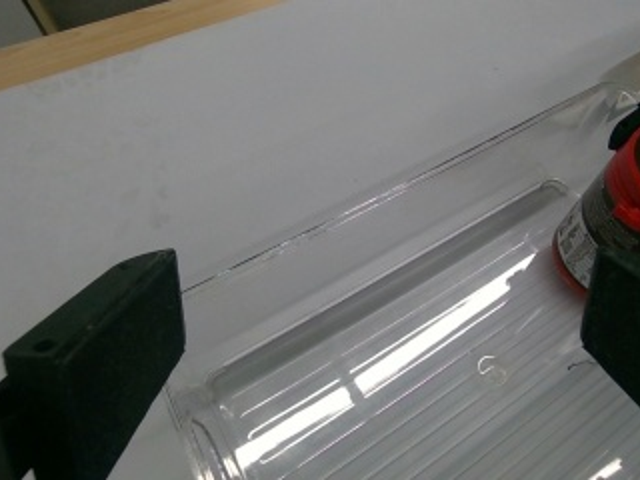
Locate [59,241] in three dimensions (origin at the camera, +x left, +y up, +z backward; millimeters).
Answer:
(157, -1, -267)

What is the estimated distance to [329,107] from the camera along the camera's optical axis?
1.071 ft

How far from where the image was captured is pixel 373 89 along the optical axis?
1.105ft

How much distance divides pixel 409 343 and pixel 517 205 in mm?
119

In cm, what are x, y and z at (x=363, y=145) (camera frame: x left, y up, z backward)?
(-3.0, 6.7, -30.4)

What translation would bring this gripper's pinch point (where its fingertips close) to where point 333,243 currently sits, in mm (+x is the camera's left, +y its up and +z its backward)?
(6, 6, -147)

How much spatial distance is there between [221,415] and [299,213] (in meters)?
0.124

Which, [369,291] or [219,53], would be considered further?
[219,53]

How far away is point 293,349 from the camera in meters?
0.225

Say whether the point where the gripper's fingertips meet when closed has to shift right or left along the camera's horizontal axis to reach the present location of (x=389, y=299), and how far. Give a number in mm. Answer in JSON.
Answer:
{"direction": "right", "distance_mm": 24}

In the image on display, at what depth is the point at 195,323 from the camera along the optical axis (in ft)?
0.770

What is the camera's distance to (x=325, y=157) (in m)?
0.298

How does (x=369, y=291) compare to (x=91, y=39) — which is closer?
(x=369, y=291)

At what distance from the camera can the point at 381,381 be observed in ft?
0.702

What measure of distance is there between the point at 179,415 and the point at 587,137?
1.042ft

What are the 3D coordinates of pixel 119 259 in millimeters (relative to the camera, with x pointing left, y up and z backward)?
(118, -11, -259)

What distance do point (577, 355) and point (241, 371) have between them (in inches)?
6.77

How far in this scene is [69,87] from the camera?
0.345 metres

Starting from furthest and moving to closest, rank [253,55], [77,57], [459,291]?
1. [77,57]
2. [253,55]
3. [459,291]

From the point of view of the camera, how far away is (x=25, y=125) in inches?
12.71

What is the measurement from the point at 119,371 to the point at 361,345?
0.539 ft

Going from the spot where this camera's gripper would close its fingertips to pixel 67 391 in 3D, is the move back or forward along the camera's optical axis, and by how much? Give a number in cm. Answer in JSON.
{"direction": "back", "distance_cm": 5.1}

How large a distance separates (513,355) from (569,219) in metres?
0.075

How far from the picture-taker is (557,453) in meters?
0.193

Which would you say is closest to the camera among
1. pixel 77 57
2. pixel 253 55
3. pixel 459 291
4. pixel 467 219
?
pixel 459 291

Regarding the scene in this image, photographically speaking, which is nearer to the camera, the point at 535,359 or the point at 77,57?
the point at 535,359

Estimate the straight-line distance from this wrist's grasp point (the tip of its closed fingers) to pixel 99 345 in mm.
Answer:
66
